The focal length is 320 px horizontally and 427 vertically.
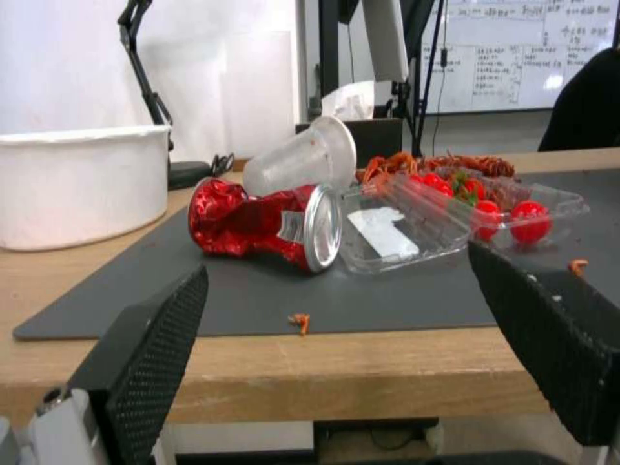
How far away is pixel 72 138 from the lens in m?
0.310

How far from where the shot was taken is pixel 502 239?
0.263 m

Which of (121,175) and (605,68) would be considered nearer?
(121,175)

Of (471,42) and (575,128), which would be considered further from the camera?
(471,42)

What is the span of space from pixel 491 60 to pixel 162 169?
2600 millimetres

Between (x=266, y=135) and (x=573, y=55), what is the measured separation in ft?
8.870

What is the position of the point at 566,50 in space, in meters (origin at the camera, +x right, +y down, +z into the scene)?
(1.909, -1.024, 2.272)

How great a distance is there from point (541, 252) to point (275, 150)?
284 mm

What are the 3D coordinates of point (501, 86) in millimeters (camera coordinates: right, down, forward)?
(1468, -844, 2341)

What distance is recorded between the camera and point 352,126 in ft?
2.179

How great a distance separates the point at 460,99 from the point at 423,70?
1.109 ft

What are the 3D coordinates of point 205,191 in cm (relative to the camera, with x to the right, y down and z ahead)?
(-9.3, -3.1, 28.9)

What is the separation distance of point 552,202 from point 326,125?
0.857 feet

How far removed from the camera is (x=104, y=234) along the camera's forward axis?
35.9 cm

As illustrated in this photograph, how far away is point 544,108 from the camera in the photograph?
2383mm

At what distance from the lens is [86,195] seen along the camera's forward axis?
13.19 inches

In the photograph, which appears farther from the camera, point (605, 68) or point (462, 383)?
point (605, 68)

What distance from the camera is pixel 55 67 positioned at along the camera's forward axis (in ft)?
2.445

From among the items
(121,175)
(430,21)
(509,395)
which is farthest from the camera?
(430,21)

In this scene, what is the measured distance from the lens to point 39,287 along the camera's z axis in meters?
0.268

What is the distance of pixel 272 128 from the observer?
731mm

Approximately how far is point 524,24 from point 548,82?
384 mm

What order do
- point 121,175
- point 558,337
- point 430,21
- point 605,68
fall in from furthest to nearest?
point 430,21 > point 605,68 > point 121,175 > point 558,337
